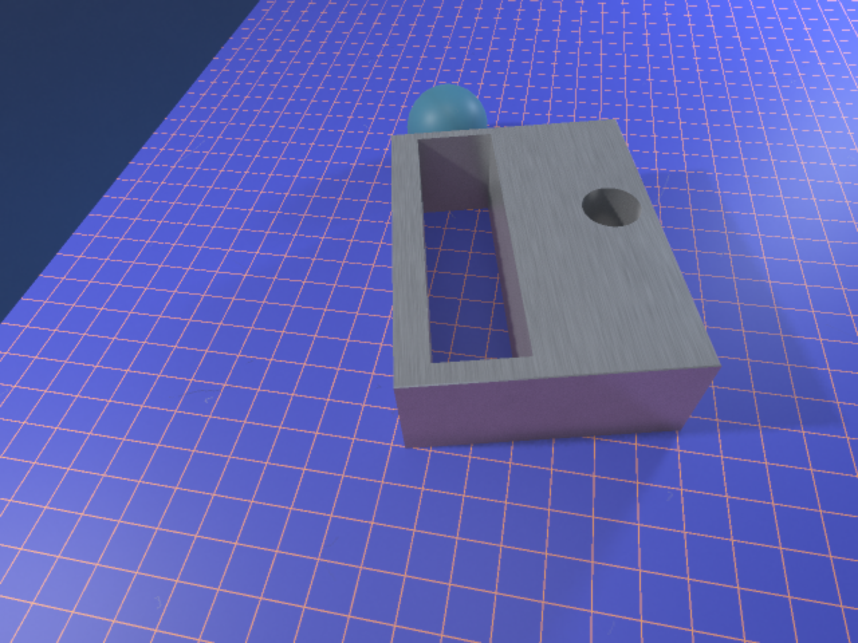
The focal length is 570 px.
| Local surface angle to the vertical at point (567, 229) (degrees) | 90 |
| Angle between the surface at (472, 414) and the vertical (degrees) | 0 |
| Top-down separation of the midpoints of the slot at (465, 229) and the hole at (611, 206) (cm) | 7.8 |
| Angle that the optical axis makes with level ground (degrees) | 52 |
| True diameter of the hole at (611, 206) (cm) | 3.1 |
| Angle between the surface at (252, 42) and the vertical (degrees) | 90 |
